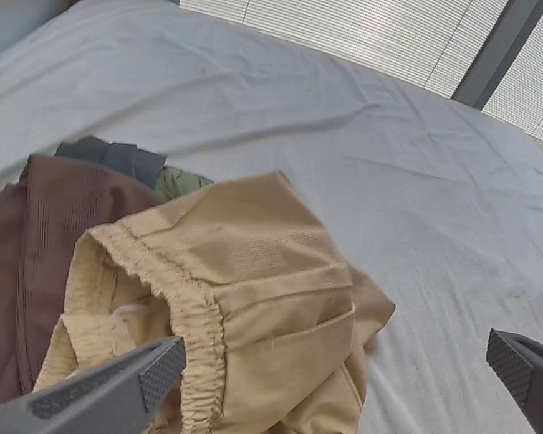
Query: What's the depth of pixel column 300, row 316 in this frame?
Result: 21.2 cm
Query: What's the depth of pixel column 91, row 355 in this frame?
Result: 19.8 cm
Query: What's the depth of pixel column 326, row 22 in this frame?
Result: 110.9 cm
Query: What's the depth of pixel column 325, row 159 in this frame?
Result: 57.4 cm
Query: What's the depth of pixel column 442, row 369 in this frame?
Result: 34.6 cm
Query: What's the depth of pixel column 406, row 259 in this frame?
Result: 45.8 cm
